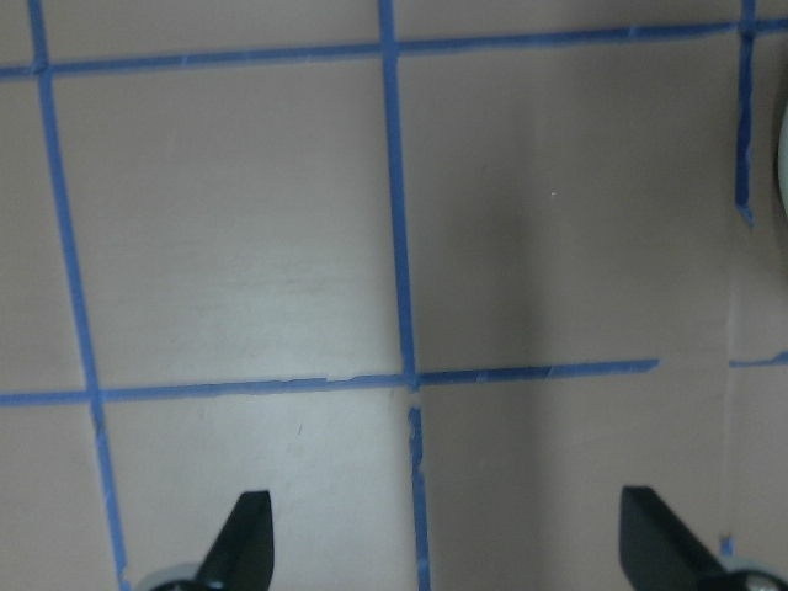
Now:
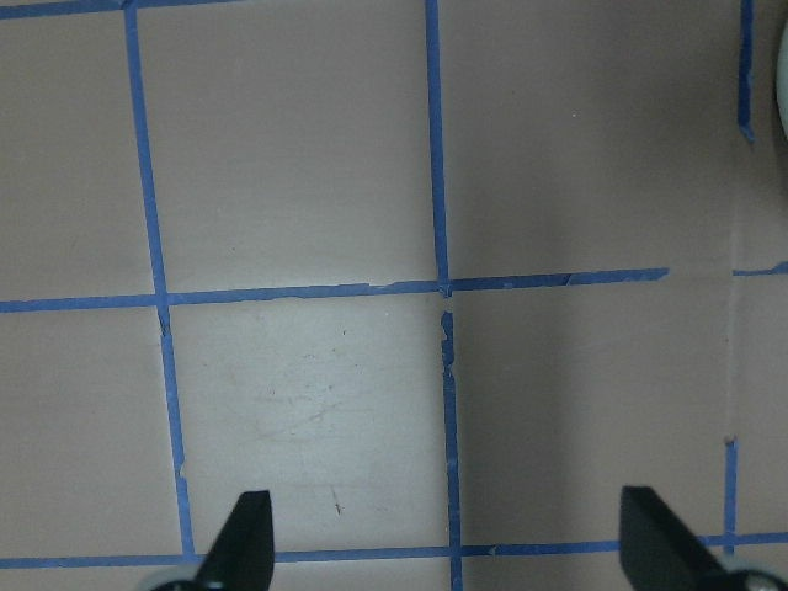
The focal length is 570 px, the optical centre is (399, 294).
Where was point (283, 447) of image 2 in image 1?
hidden
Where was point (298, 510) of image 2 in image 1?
hidden
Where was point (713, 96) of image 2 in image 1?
[707, 173]
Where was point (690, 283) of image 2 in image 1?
[682, 376]
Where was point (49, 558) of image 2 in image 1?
out of view
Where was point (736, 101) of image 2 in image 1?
[733, 178]
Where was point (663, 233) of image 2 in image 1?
[652, 321]
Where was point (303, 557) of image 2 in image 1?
out of view
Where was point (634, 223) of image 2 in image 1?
[621, 311]
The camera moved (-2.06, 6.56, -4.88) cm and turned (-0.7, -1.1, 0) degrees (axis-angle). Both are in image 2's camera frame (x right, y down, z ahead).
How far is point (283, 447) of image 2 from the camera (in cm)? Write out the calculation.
Same point in image 1: hidden, so can't triangulate
Depth by eye ≈ 50.1 cm
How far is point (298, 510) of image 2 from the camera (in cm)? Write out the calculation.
Same point in image 1: hidden, so can't triangulate
Depth by eye ≈ 51.0 cm
